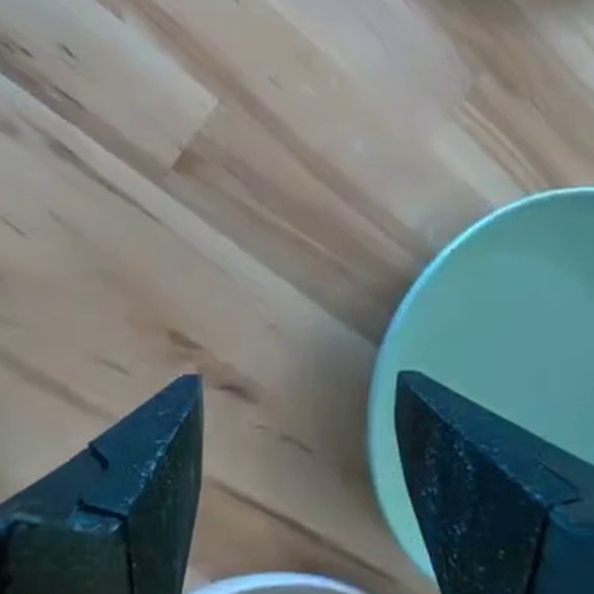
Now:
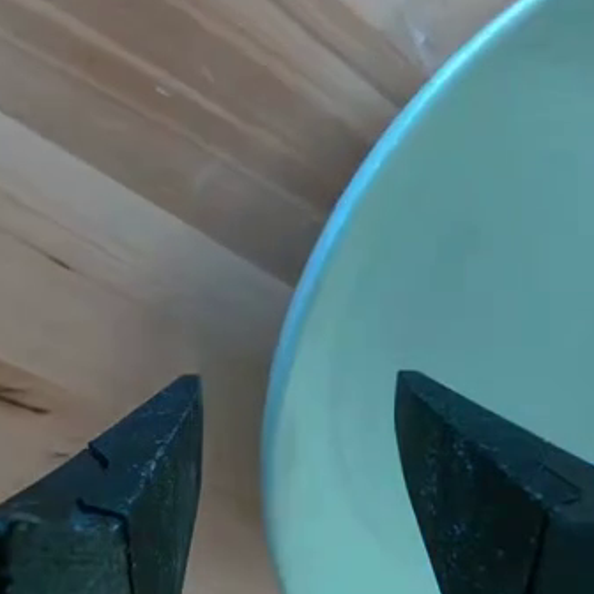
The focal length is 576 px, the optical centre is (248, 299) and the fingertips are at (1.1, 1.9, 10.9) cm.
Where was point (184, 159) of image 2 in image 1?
[327, 282]
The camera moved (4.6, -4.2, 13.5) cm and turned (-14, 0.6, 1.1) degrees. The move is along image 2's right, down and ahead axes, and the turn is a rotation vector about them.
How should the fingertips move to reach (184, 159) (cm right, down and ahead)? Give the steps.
In image 1: (327, 282)
Lens distortion: small
With the camera's turn undone = (327, 282) rotated by (14, -0.6, -1.1) degrees = (322, 136)
Disparity in x = 322 - 184 = 138 px
Pixels from centre = 322 - 248 = 74 px
Depth = (focal length × move right - pixels from centre × move ahead) / disparity = (576 × 4.6 - 74 × 13.5) / 138 = (2649.6 - 999) / 138 = 1650.6 / 138 = 12.0 cm
Right of the camera = (x - centre x) × depth / focal length = (184 - 248) × 12.0 / 576 = -1.3 cm
Down from the camera = (y - centre y) × depth / focal length = (159 - 299) × 12.0 / 576 = -2.9 cm
Offset = (right, down, depth) - fingertips = (-1.3, -2.9, 12.0) - (1.1, 1.9, 10.9) = (-2.4, -4.8, 1.1) cm
Between the fingers? no
